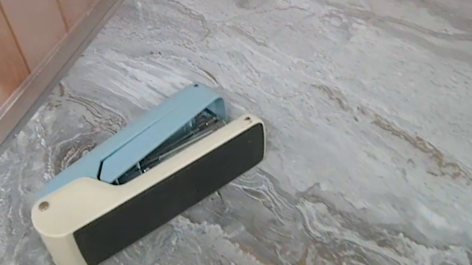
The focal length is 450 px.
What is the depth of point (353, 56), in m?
0.376
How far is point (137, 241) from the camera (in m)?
0.290
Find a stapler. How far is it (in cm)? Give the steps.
Location: (150, 176)
Opposite edges: (120, 132), (174, 217)
Apparent size = √((174 − 120)² + (217 − 132)²) = 101 px
Physical size ≈ 6.3 cm
Distance = focal length × physical size ÷ apparent size = 450 × 6.3 ÷ 101 = 28.1 cm
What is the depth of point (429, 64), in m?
0.358
